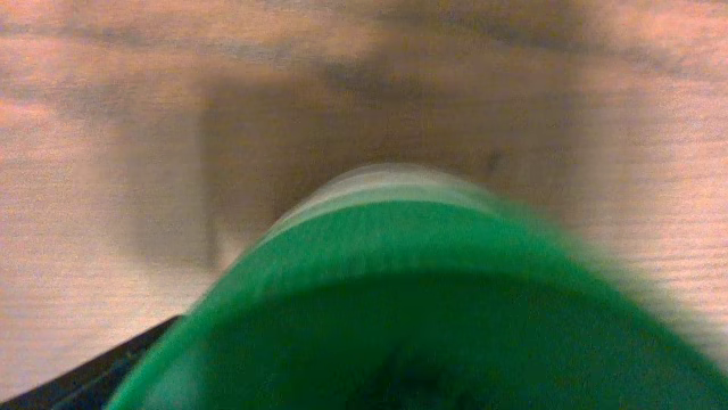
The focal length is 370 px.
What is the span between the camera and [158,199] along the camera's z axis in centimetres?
10.8

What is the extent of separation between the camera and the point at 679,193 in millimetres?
106

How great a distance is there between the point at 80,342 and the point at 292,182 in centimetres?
8.6

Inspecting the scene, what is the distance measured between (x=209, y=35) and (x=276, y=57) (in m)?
0.019

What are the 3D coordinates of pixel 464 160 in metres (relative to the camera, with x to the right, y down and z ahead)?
(0.028, -0.013, 0.105)

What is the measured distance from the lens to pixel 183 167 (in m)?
0.106

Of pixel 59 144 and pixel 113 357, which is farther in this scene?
pixel 59 144

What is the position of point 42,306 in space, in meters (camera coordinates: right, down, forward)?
(-0.101, 0.032, 0.114)

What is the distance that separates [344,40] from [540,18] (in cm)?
5.3

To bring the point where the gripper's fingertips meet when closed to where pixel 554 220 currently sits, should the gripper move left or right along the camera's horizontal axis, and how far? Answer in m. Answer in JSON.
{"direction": "right", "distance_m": 0.056}

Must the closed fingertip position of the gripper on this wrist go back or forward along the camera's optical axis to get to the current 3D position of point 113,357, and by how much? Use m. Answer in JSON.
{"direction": "back", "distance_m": 0.025}

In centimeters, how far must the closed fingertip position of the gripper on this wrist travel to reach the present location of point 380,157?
4.9

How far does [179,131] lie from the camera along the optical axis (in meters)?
0.104

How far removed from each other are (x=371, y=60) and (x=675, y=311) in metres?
0.119

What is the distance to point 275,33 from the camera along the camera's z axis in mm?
99

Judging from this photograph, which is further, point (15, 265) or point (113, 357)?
point (15, 265)

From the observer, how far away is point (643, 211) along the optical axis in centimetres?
10.7

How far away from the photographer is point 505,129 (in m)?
0.103

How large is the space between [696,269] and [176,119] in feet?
0.523

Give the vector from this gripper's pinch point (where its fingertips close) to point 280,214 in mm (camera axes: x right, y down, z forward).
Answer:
(-24, -31, 13)

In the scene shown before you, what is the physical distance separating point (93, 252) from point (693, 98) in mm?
179

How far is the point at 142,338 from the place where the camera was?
7.9 cm

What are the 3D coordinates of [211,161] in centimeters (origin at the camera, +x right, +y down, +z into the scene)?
(-4.5, -1.3, 10.6)

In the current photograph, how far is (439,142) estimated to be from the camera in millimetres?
104

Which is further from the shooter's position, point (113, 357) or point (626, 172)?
point (626, 172)
